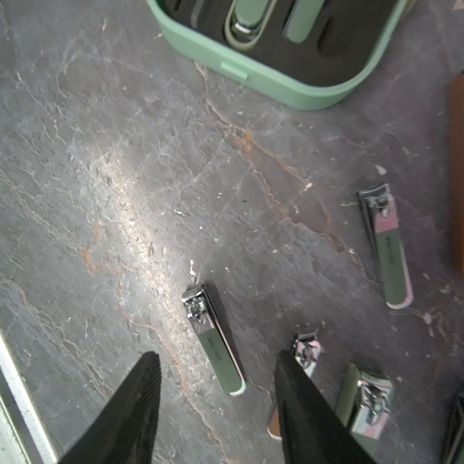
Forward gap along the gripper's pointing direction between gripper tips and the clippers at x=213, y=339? ~1.1 inches
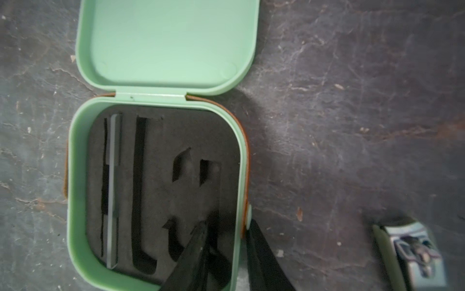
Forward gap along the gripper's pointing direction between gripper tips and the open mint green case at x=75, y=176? ~0.7 inches
